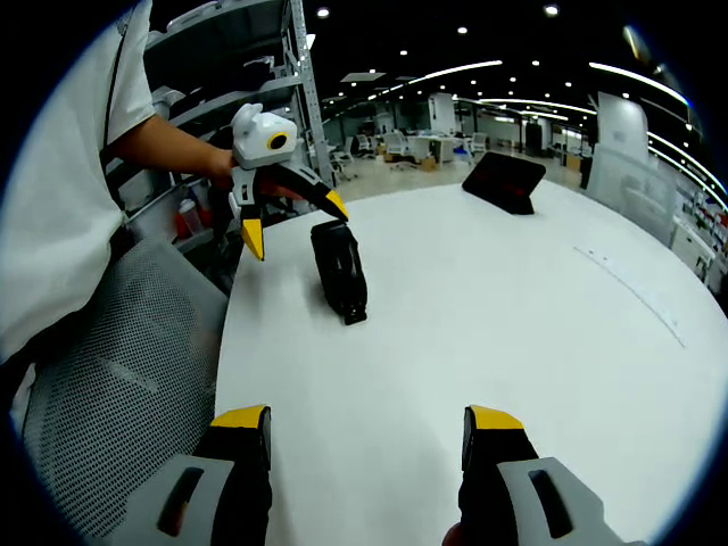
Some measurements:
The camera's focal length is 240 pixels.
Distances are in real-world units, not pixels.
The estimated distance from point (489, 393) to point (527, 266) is 20.6 cm.
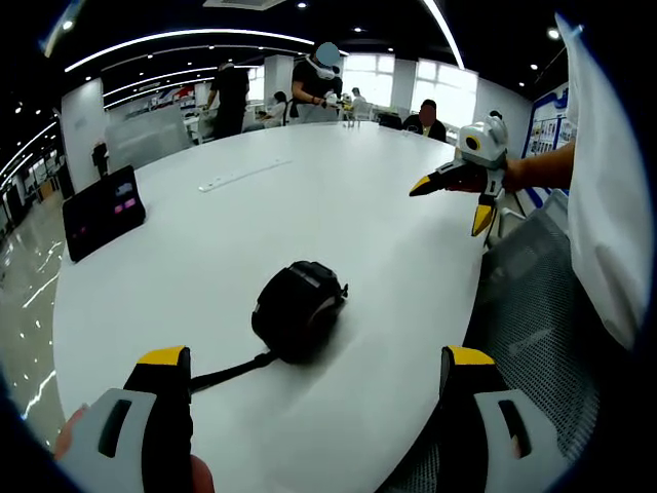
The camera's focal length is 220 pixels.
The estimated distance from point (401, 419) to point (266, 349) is 16.1 cm.
